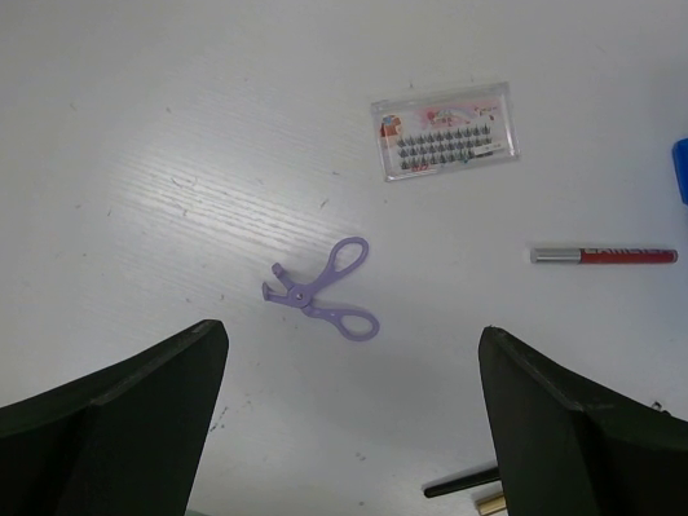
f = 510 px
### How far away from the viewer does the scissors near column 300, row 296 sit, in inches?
16.2 inches.

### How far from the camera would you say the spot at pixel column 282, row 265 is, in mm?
413 millimetres.

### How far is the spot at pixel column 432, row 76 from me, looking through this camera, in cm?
42.2 centimetres.

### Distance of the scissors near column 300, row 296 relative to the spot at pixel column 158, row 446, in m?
0.305 metres.

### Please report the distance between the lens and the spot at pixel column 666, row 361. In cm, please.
43.8 centimetres.

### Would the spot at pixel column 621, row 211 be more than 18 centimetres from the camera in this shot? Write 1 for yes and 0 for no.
1

